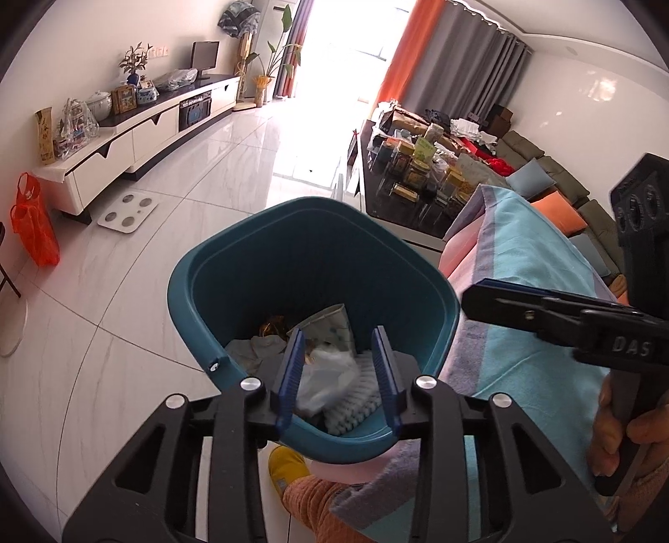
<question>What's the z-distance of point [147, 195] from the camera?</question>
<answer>Point [147, 195] appears at a camera distance of 1013 mm.</answer>
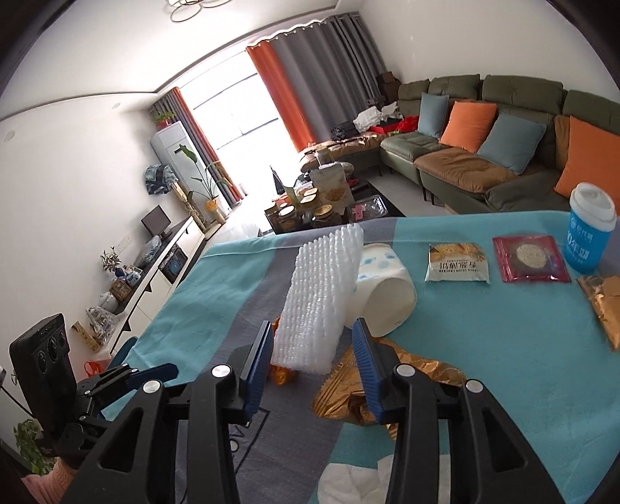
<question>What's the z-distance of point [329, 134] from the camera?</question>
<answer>Point [329, 134] appears at a camera distance of 3003 mm.</answer>
